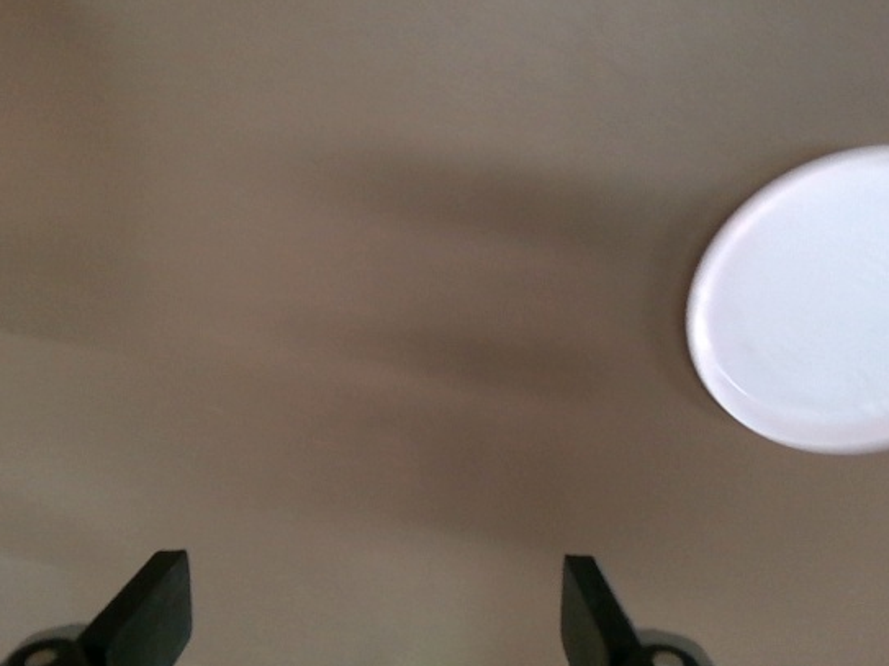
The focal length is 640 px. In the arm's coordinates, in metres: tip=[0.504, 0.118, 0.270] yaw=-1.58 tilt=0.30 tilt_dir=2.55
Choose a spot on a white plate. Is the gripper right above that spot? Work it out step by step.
White plate: at (817, 297)
Spot straight below the gripper: (472, 281)
Gap right in the image ≈ 0.211 m
Gap up in the image ≈ 0.000 m
Image right, in the arm's axes = (cos(yaw), sin(yaw)) = (cos(-1.58), sin(-1.58)) = (-0.009, -1.000)
Image up, in the arm's axes = (-sin(yaw), cos(yaw)) = (1.000, -0.009)
Move = gap right × image right + gap up × image up = 0.211 × (-0.009, -1.000) + 0.000 × (1.000, -0.009) = (-0.002, -0.211) m
Target = tip + move = (0.504, 0.118) + (-0.002, -0.211) = (0.502, -0.093) m
Length of the move = √((-0.002)² + (-0.211)²) = 0.211 m
Lined up (within 0.02 m)? 0.211 ≥ 0.02, so no
